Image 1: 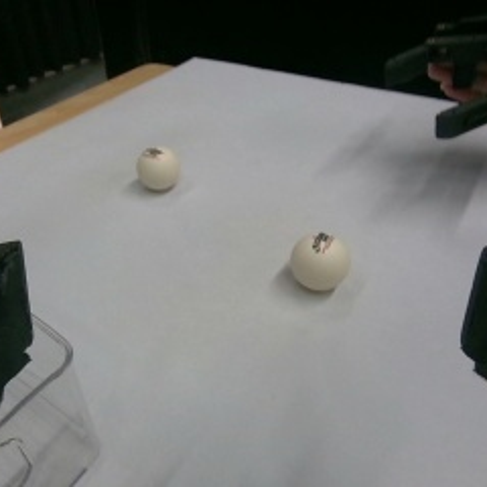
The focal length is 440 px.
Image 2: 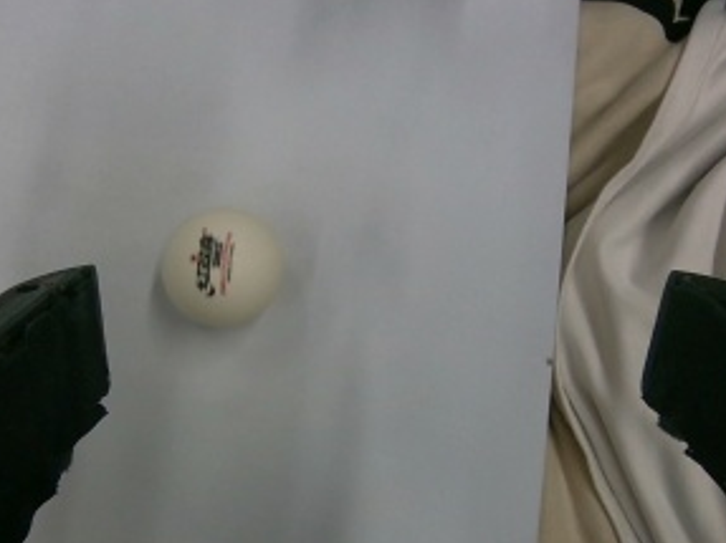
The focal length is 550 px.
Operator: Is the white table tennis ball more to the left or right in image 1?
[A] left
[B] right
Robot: [B]
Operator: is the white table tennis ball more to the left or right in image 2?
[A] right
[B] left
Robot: [B]
